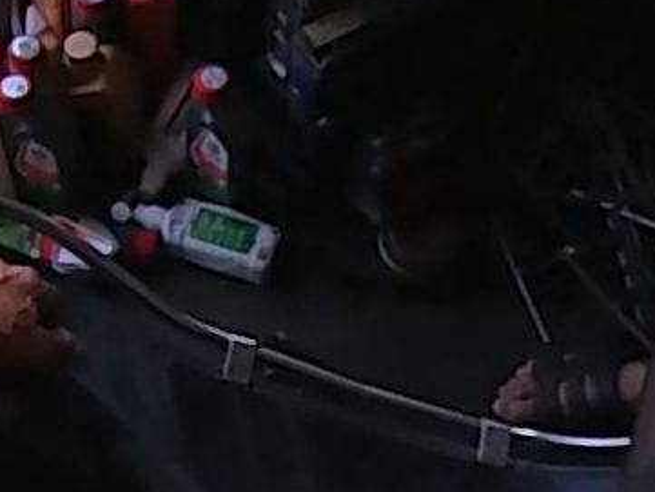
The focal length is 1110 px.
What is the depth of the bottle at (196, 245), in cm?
146.7
